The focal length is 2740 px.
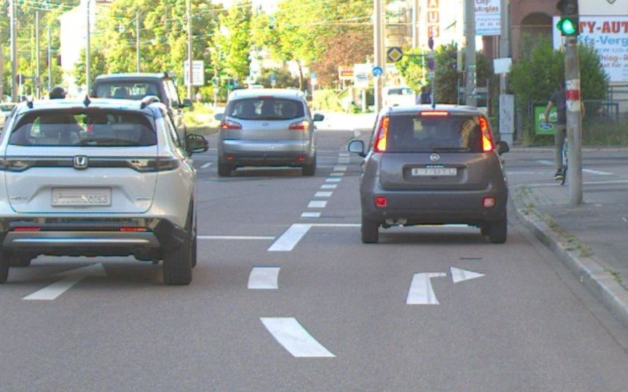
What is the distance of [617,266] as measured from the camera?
76.4ft

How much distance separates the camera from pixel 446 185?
96.3 feet

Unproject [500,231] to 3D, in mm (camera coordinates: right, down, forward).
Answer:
(2102, 403, 30980)

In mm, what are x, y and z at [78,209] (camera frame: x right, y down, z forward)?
(-1850, 106, 21582)

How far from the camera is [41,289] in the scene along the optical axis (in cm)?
2112

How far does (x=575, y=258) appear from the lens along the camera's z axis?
26.4 meters

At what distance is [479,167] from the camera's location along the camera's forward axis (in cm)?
2926

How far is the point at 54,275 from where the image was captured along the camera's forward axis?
22.9 meters

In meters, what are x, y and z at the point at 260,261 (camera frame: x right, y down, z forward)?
(-0.49, 0.61, 25.56)

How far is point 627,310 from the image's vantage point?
786 inches

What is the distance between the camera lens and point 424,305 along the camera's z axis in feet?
66.2

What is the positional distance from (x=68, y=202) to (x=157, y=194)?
0.70 metres

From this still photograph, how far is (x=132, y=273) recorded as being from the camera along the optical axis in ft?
76.4
